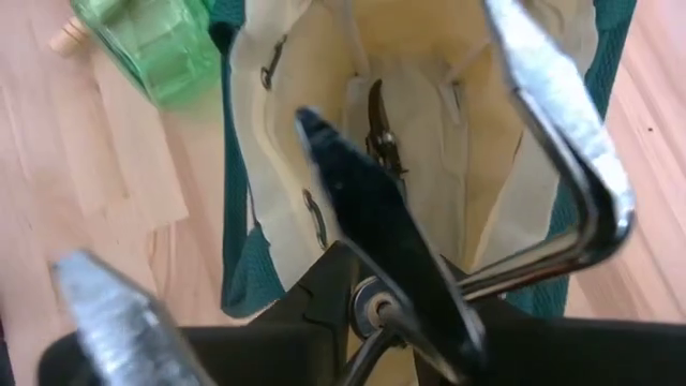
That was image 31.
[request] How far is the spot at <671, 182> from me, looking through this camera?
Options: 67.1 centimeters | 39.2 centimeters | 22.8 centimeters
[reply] 22.8 centimeters
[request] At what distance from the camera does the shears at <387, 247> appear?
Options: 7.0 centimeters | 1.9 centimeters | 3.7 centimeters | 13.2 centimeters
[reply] 7.0 centimeters
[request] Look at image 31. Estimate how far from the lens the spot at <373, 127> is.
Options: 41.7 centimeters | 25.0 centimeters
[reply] 25.0 centimeters
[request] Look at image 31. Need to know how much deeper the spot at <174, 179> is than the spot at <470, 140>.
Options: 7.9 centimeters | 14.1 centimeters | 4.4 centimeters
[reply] 4.4 centimeters
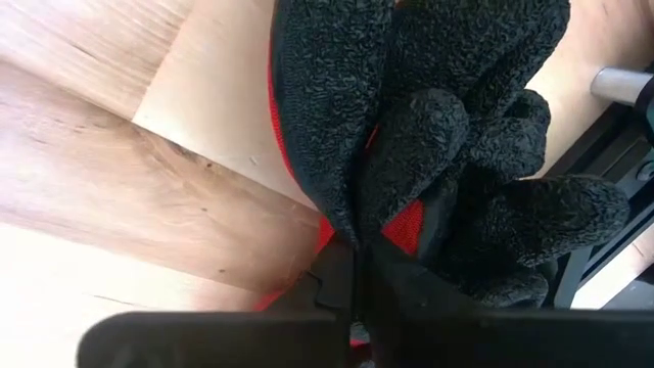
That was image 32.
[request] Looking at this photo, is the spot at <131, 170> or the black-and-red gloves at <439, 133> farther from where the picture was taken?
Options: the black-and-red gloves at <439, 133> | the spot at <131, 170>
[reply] the spot at <131, 170>
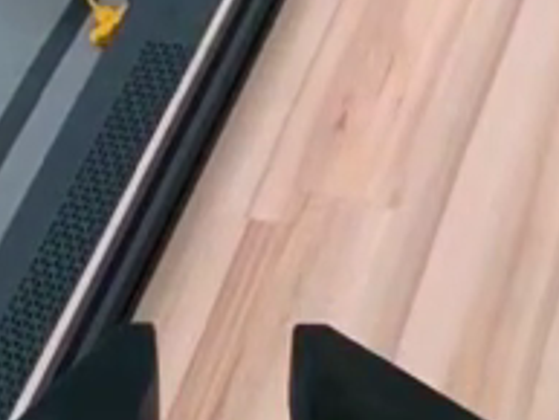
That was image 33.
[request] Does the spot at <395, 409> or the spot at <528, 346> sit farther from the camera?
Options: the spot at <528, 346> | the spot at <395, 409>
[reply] the spot at <528, 346>
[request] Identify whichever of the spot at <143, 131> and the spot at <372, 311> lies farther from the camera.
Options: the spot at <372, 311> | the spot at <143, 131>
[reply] the spot at <143, 131>
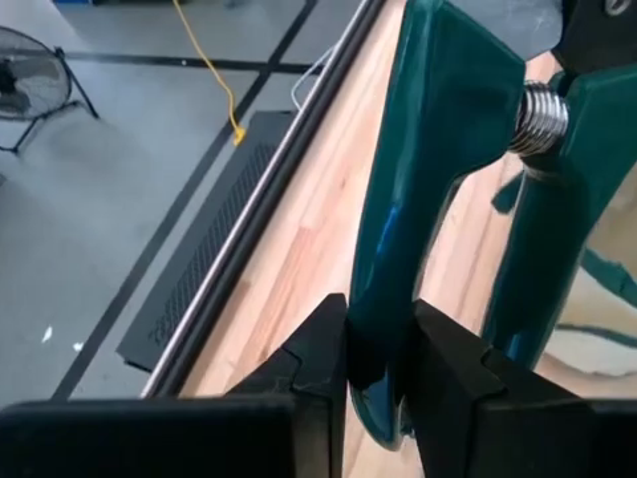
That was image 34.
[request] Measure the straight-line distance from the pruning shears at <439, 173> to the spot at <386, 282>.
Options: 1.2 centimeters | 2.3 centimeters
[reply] 2.3 centimeters
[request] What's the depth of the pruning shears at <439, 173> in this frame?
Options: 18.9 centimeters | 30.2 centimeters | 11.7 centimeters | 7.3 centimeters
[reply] 7.3 centimeters
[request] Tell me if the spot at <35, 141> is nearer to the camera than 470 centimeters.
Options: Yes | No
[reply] Yes
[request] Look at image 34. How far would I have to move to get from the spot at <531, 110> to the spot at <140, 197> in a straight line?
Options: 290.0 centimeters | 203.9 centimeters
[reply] 203.9 centimeters
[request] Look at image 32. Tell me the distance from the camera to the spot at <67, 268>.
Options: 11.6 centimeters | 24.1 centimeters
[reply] 11.6 centimeters
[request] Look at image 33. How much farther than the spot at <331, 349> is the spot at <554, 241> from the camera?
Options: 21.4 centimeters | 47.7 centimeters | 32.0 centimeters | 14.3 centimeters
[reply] 32.0 centimeters
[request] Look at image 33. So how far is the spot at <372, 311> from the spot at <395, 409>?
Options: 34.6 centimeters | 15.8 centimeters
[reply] 34.6 centimeters
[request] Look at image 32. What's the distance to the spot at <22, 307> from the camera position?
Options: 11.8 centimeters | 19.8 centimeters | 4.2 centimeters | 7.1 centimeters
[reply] 11.8 centimeters
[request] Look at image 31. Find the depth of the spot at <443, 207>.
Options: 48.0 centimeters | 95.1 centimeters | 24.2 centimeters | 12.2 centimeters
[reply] 24.2 centimeters
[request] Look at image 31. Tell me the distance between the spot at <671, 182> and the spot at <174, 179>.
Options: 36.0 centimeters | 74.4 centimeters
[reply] 36.0 centimeters
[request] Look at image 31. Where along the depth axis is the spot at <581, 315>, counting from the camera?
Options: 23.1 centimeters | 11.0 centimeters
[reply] 23.1 centimeters
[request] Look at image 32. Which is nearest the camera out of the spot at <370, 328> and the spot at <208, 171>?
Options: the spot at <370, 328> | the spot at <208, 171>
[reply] the spot at <370, 328>
